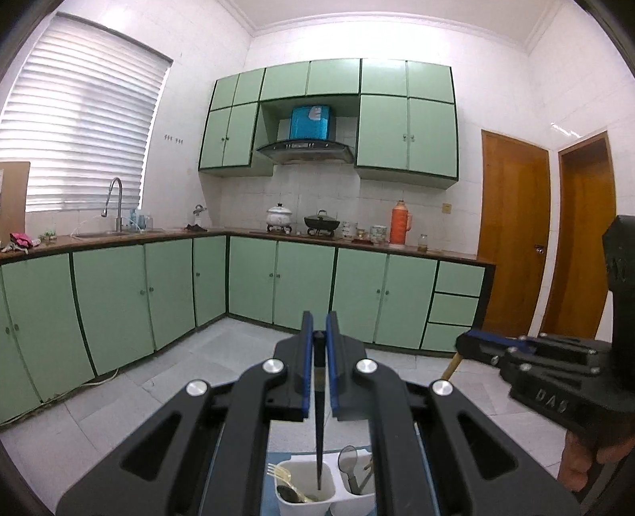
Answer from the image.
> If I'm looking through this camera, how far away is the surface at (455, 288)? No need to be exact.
60 in
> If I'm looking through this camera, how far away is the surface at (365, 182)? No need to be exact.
85 in
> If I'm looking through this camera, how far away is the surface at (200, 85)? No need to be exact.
72 in
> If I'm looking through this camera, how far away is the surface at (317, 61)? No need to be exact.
66 in
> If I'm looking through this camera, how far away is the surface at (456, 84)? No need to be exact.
68 in
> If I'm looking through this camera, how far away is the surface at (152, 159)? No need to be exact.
62 in
